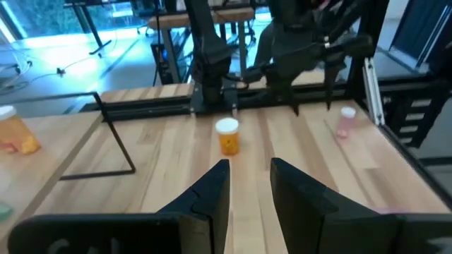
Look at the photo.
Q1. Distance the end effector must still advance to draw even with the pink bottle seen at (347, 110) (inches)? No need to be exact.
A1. 14 in

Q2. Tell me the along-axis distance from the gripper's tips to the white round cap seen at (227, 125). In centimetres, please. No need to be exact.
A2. 32 cm

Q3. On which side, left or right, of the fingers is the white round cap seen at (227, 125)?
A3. Left

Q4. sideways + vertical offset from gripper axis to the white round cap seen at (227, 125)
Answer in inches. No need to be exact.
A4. 1 in to the left, 4 in down

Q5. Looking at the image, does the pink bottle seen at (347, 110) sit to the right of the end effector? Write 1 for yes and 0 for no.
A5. 1

